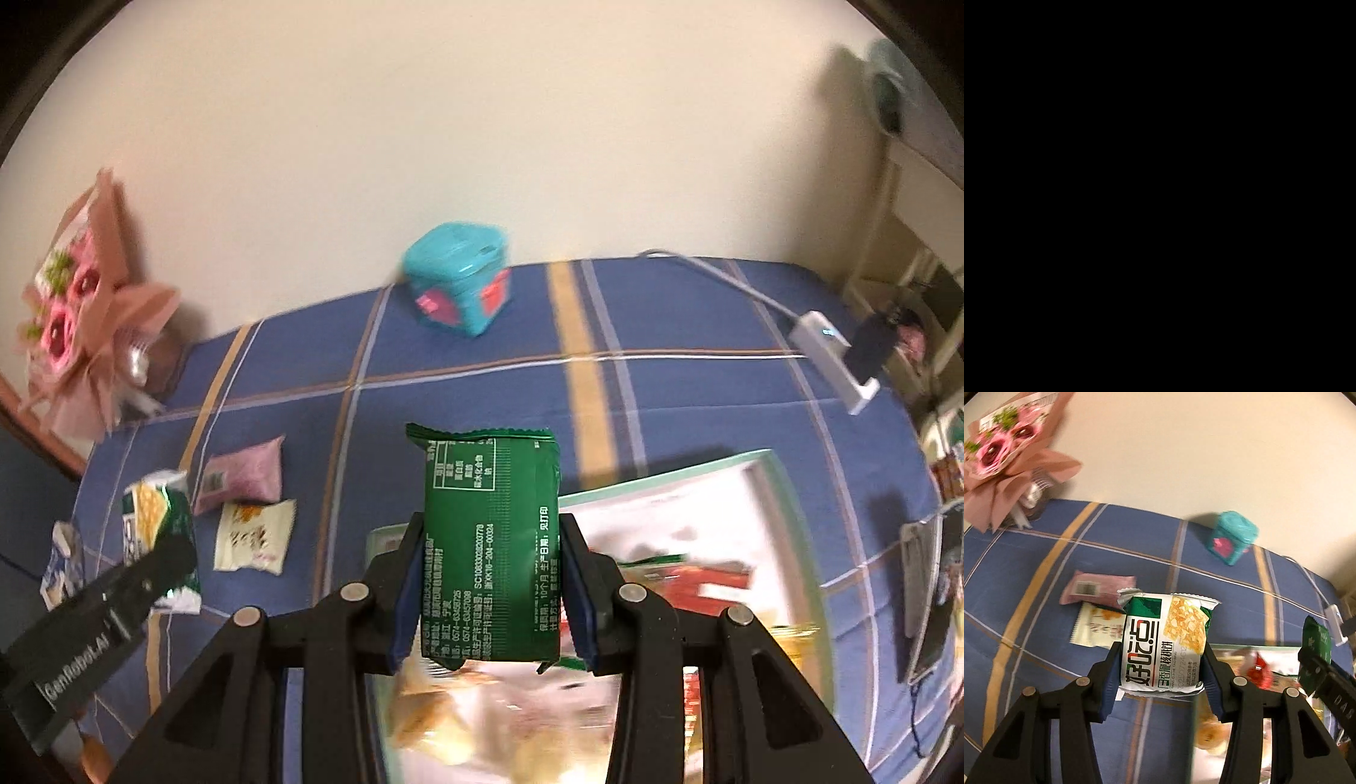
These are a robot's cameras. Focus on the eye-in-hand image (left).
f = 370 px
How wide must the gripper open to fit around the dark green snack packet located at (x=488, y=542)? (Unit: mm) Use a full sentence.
To grasp the dark green snack packet located at (x=488, y=542), the gripper must open about 39 mm.
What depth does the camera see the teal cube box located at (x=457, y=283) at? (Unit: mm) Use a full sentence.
The teal cube box located at (x=457, y=283) lies at roughly 293 mm from the camera.
